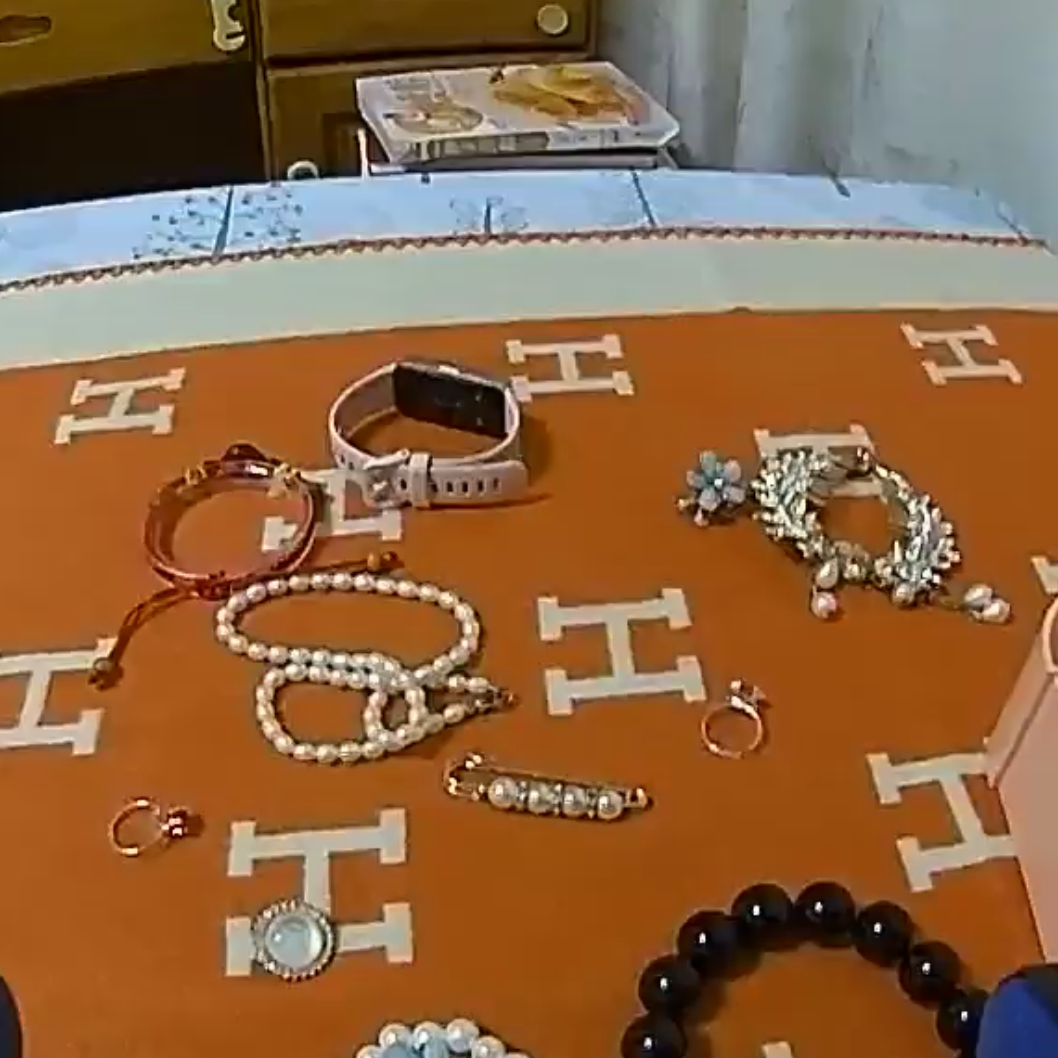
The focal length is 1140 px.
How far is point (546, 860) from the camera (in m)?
0.285
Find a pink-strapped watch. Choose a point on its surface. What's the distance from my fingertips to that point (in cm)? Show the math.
Where the fingertips would meet: at (486, 949), depth ≈ 13.1 cm
Pink-strapped watch: at (425, 394), depth ≈ 40.1 cm
Forward = object depth − fingertip depth = 40.1 − 13.1 = 27.0 cm
Right of the fingertips ≈ -2.2 cm
Down from the fingertips ≈ -12.7 cm
Total distance = √(forward² + right² + down²) = √(27.0² + (-2.2)² + (-12.7)²) = 29.9 cm
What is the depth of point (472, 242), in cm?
50.6
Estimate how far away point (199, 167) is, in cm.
113.6
